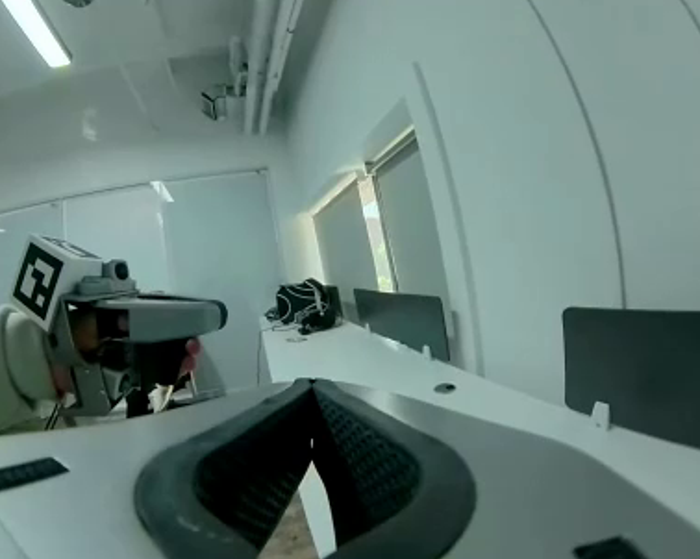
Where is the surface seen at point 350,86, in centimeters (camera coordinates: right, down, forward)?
(3.1, -108.5, 135.4)

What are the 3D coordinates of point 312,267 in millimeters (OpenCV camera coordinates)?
(-420, -130, 3077)

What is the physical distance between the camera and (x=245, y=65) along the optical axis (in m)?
2.021

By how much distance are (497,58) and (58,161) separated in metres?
3.947

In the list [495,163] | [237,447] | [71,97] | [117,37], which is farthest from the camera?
[71,97]

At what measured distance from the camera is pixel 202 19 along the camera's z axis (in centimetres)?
179.9

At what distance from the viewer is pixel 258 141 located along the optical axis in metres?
2.861

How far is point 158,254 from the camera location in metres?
2.479

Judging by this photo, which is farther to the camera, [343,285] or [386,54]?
[343,285]

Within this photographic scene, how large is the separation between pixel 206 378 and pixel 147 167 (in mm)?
2391

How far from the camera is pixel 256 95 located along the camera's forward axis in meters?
2.158

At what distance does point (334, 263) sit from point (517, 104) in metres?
2.154

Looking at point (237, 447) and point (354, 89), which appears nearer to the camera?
point (237, 447)

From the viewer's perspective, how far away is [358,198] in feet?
6.215

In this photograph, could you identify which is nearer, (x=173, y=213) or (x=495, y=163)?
(x=495, y=163)

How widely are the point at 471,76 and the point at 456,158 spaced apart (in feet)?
0.863

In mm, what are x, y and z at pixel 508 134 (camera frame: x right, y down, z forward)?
(444, -381, 660)

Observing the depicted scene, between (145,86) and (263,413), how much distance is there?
399.1 cm

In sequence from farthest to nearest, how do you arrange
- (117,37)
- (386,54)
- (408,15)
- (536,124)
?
(117,37), (386,54), (408,15), (536,124)

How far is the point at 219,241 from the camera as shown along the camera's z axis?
273.6cm

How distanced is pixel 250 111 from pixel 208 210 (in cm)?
114.4

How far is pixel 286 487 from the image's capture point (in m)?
0.090

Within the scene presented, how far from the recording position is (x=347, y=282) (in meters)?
2.380
